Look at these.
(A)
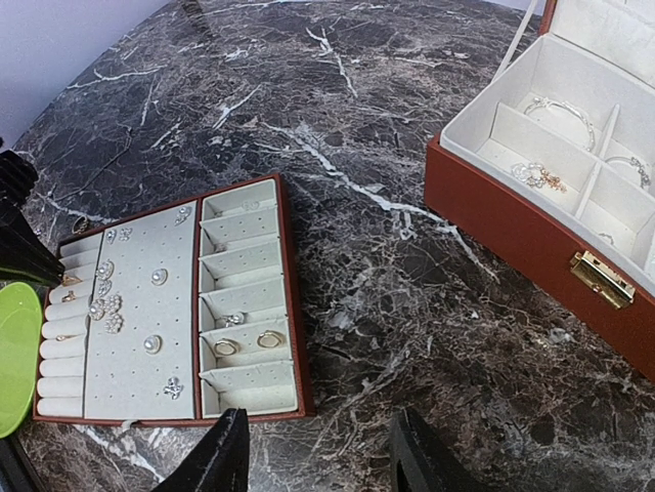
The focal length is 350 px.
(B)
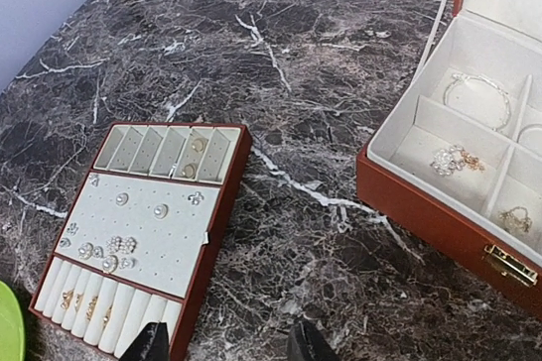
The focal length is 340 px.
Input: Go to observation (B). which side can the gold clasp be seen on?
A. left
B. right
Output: B
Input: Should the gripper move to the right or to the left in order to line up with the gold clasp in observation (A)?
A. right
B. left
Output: A
